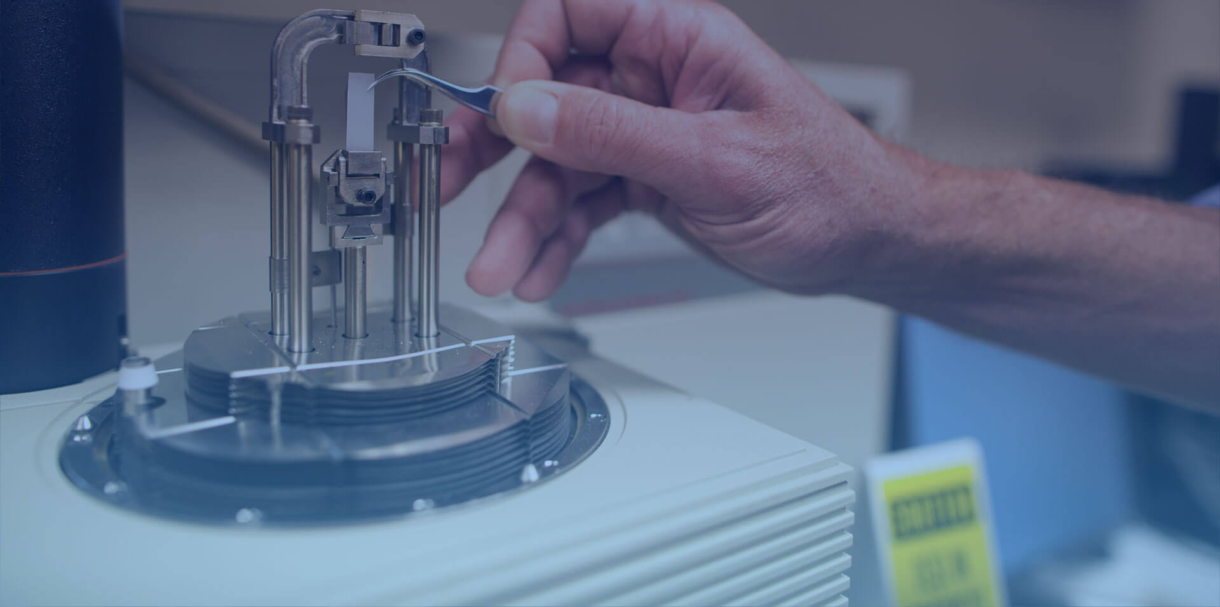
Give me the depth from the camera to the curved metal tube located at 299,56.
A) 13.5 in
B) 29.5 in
A

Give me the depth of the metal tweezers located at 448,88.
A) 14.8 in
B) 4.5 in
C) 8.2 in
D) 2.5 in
A

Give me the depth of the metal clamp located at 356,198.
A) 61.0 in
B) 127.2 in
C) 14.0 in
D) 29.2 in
C

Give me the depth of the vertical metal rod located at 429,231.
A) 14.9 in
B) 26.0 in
A

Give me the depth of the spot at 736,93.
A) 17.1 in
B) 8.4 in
A

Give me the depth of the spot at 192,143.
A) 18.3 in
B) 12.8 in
A

